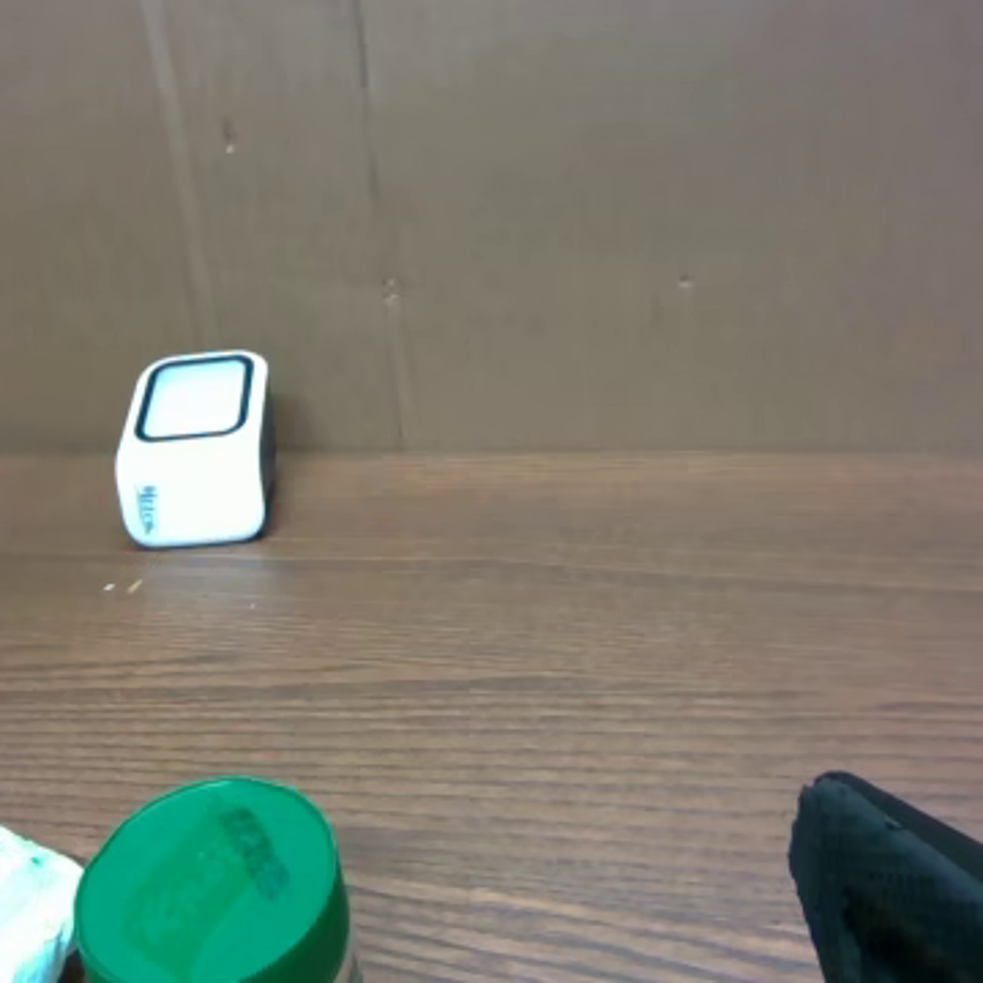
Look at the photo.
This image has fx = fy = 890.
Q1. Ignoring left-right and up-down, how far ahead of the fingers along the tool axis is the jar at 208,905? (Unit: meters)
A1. 0.079 m.

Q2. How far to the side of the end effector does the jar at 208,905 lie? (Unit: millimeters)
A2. 40 mm to the left.

